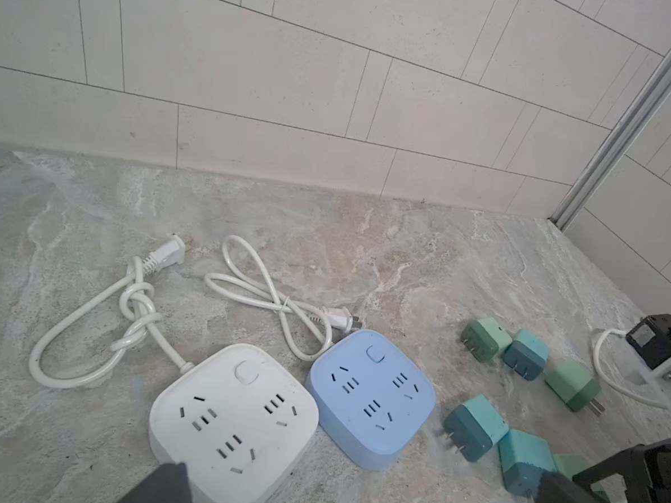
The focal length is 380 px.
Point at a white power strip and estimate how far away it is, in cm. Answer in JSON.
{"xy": [233, 421], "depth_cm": 26.4}
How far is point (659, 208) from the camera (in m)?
0.716
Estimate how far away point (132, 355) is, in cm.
30.6
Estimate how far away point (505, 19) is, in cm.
56.0
